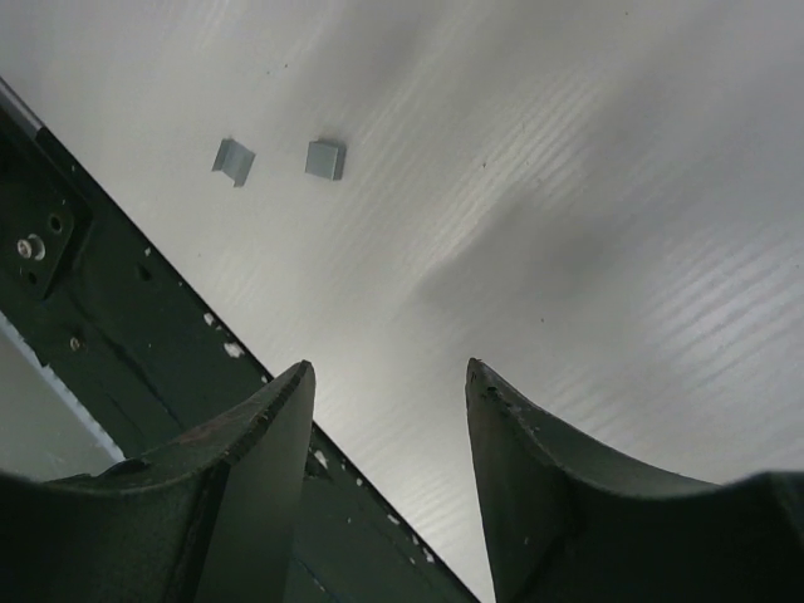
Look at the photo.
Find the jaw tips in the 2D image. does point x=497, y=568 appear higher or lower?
In the 2D image, point x=497, y=568 appears lower than the jaw tips.
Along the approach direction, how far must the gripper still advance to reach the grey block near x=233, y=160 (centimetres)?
9.5cm from the fingertips.
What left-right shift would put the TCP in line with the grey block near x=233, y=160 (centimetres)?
About 6.5cm left, I think.
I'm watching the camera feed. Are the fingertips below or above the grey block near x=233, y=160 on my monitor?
The fingertips appear below the grey block near x=233, y=160 in the picture.
